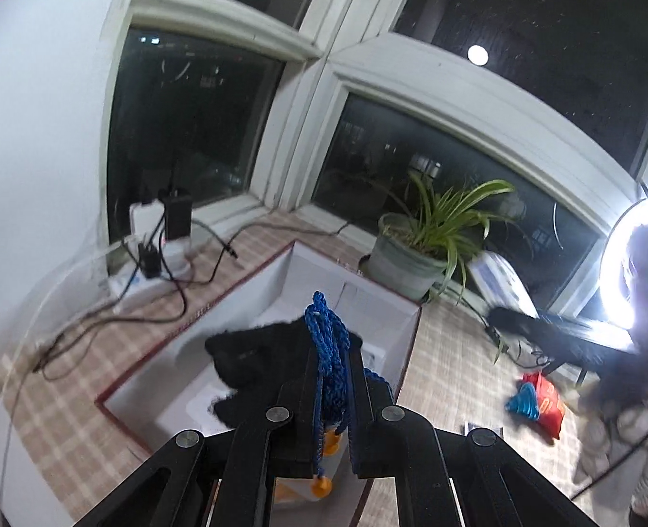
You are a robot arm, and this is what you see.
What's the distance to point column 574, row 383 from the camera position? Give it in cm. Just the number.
48.2
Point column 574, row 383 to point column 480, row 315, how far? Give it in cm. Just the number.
33.9
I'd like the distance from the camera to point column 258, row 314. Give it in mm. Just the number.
382
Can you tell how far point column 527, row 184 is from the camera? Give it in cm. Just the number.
46.7
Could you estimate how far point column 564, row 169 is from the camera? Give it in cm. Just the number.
38.0
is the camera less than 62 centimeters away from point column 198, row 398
Yes
